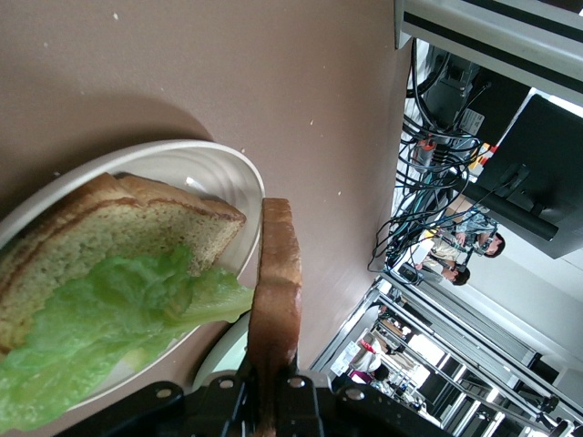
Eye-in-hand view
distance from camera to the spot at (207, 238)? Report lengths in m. Around 0.241 metres
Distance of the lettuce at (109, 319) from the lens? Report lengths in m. Around 0.183 metres
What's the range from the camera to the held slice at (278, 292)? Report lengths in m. Around 0.123 metres
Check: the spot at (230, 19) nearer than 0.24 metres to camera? Yes
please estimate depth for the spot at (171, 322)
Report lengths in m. Around 0.216 metres
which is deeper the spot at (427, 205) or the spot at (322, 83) The spot at (427, 205)
